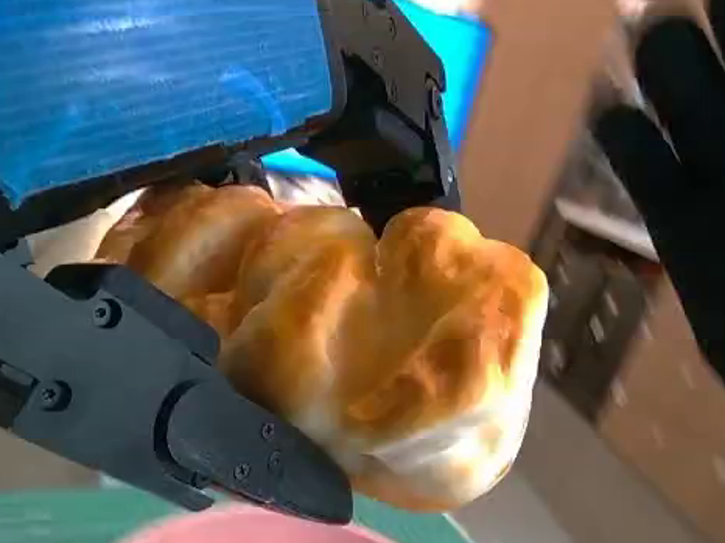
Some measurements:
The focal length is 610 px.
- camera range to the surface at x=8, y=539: 356 mm.
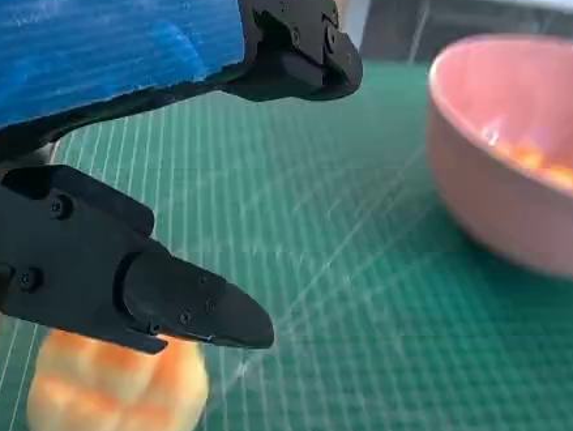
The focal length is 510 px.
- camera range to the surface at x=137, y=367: 196 mm.
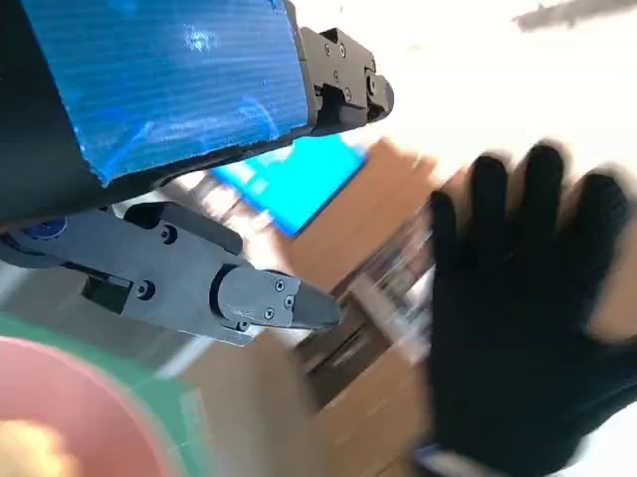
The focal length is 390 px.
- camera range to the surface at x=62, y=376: 253 mm.
